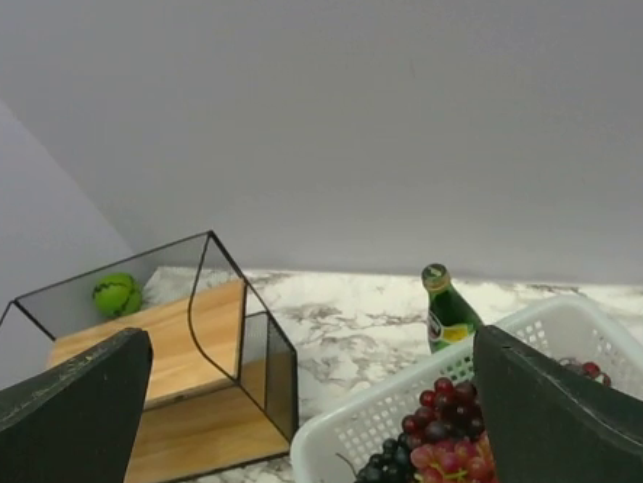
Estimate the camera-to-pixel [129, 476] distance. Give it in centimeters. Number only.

75

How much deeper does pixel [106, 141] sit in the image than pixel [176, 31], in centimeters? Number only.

21

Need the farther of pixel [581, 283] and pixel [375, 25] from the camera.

pixel [581, 283]

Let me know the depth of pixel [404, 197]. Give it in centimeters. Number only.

73

